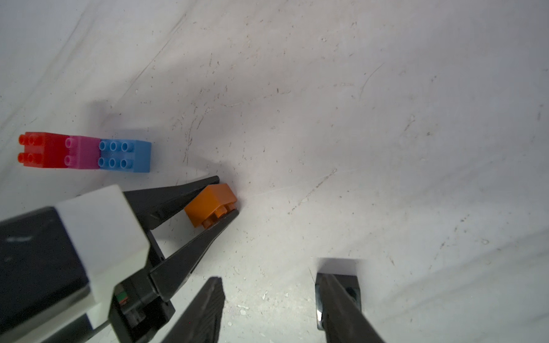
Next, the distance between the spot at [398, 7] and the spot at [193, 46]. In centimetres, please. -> approx 18.8 centimeters
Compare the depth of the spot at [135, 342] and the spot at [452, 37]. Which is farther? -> The spot at [452, 37] lies farther out.
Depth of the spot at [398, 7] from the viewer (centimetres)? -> 16.2 centimeters or so.
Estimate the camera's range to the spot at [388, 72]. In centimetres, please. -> It's 16.4 centimeters away.
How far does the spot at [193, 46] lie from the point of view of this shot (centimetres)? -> Maybe 21.3 centimeters.
